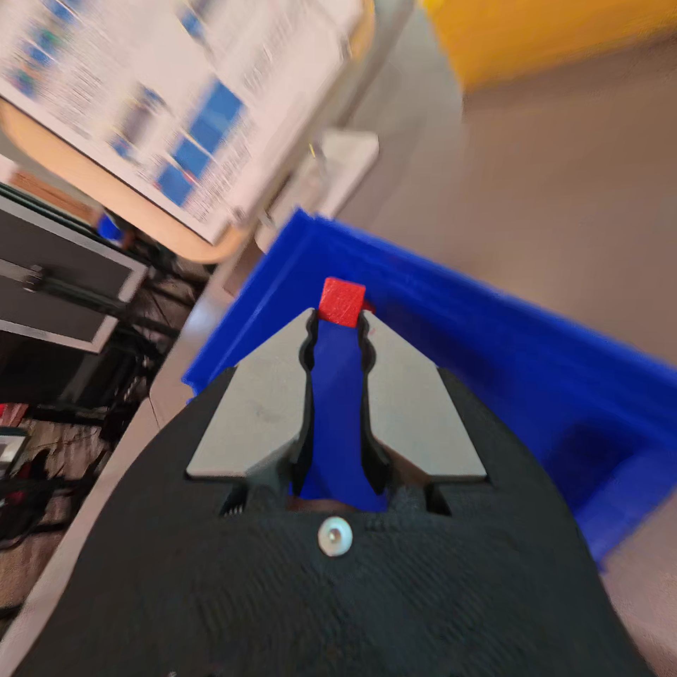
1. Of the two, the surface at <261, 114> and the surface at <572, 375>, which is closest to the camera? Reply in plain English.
The surface at <572, 375> is nearer the lens.
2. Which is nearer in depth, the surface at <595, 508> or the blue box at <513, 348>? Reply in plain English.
That would be the surface at <595, 508>.
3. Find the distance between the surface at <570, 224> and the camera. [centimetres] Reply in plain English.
Depth: 21.5 cm.
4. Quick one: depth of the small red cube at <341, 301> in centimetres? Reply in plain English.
Estimated at 13.8 cm.
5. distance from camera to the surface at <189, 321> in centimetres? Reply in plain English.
I'd estimate 59.5 cm.
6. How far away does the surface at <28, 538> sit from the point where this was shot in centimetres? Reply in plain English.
The camera is 308.5 cm from the surface at <28, 538>.
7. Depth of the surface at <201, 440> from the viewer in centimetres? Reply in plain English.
Estimated at 7.1 cm.
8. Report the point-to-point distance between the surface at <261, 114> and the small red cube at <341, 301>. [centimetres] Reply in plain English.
About 27.7 cm.
